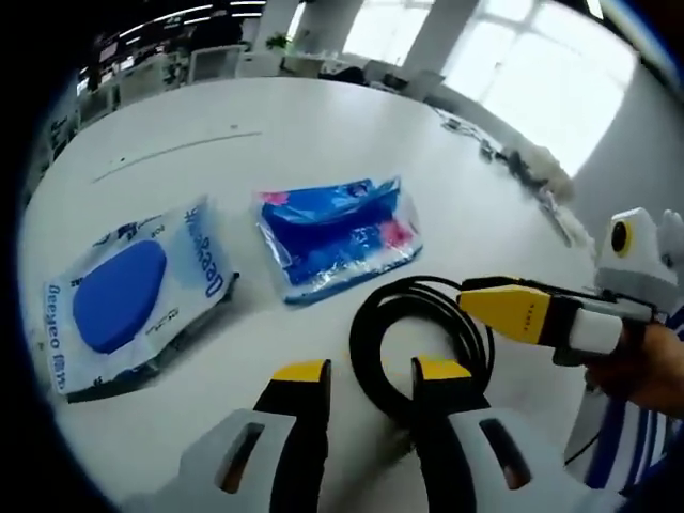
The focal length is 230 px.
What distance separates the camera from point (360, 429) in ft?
0.352

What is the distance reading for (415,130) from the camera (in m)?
0.489

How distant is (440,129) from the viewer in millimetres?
618

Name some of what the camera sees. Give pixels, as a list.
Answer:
- black cable coil (417,331)

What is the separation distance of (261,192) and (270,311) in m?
0.121

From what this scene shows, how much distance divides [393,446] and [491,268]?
0.708 feet

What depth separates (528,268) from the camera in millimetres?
276

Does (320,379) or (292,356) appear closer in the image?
(320,379)

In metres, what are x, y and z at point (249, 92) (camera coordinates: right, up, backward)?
(-0.290, 0.435, -0.397)

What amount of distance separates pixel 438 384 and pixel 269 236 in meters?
0.123

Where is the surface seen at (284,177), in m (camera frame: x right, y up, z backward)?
(-0.084, 0.091, -0.219)

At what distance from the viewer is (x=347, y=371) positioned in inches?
5.05

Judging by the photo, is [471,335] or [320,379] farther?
[471,335]

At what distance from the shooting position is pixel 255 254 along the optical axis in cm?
15.6

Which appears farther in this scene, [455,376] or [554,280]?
[554,280]

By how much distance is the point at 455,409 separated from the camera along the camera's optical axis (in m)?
0.065

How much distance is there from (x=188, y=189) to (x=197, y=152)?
8.6 cm

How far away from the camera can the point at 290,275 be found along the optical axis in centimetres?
13.9
